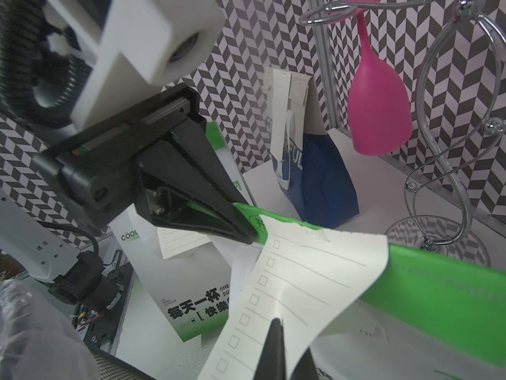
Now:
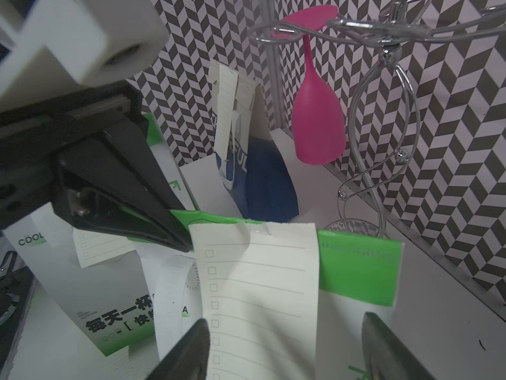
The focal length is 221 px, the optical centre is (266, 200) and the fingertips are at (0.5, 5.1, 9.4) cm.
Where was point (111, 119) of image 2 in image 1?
[176, 121]
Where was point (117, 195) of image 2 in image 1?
[186, 192]
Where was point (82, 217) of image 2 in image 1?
[159, 215]
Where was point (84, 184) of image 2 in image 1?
[158, 184]
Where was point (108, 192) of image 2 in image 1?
[178, 190]
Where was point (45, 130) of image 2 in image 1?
[125, 137]
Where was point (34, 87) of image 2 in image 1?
[114, 96]
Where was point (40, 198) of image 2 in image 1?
[125, 200]
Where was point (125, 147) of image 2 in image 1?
[190, 145]
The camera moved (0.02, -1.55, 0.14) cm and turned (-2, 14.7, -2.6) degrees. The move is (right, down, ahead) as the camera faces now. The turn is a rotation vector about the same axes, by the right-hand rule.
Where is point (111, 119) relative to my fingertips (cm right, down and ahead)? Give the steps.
Match in image 1: (176, 121)
Lens distortion: small
Without the rotation = (176, 121) rotated by (2, -14.7, 2.6) degrees = (103, 93)
Shift in y = 93 - 119 = -26 px
Pixels from centre = 93 - 200 = -107 px
Depth = (focal length × move down - pixels from centre × move ahead) / shift = (221 × (-1.55) - (-107) × 0.14) / (-26) = (-342.55 - (-14.98)) / (-26) = -327.57 / (-26) = 12.6 cm
Right of the camera ≈ -9.0 cm
Down from the camera ≈ -4.3 cm
From the fingertips = (right, down, depth) - fingertips = (-9.0, -4.3, 12.6) - (0.5, 5.1, 9.4) = (-9.5, -9.4, 3.2) cm
Would the fingertips close on that exact spot? no
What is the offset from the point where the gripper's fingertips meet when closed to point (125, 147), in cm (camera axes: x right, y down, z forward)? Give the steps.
Match in image 1: (190, 145)
Lens distortion: small
Without the rotation = (190, 145) rotated by (2, -14.7, 2.6) degrees = (121, 123)
Shift in y = 123 - 147 = -24 px
Pixels from centre = 123 - 200 = -77 px
Depth = (focal length × move down - pixels from centre × move ahead) / shift = (221 × (-1.55) - (-77) × 0.14) / (-24) = (-342.55 - (-10.78)) / (-24) = -331.77 / (-24) = 13.8 cm
Right of the camera ≈ -8.9 cm
Down from the camera ≈ -3.1 cm
From the fingertips = (right, down, depth) - fingertips = (-8.9, -3.1, 13.8) - (0.5, 5.1, 9.4) = (-9.4, -8.2, 4.4) cm
Would the fingertips close on that exact spot? no
